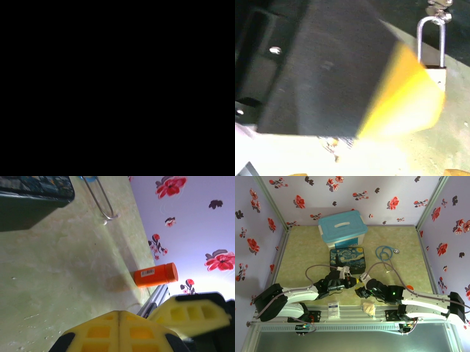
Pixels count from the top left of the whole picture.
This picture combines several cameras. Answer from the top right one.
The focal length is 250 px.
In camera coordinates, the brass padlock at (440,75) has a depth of 22.7 cm.
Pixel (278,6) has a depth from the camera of 8.3 cm.
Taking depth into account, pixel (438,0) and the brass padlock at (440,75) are 6.9 cm apart.
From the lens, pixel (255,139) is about 25.3 cm away.
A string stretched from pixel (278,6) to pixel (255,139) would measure 20.0 cm.
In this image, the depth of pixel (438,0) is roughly 19.4 cm.
